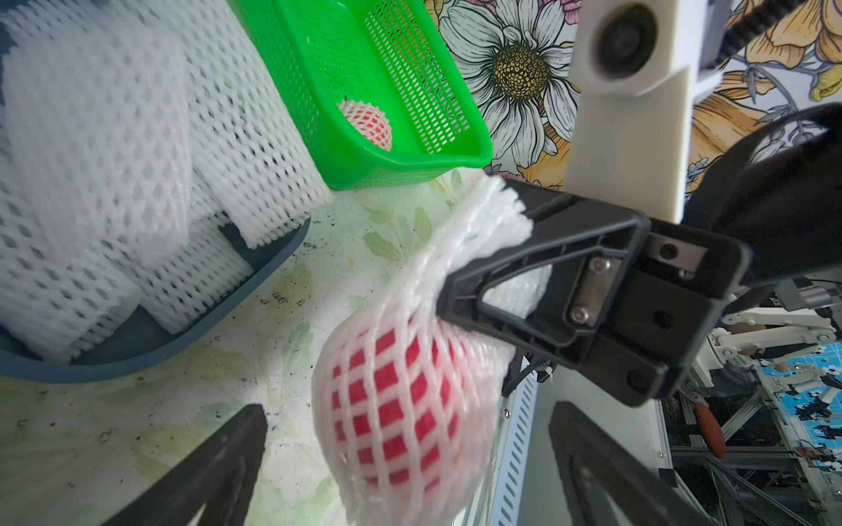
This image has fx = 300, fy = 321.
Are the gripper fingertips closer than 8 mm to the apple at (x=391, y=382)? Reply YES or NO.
NO
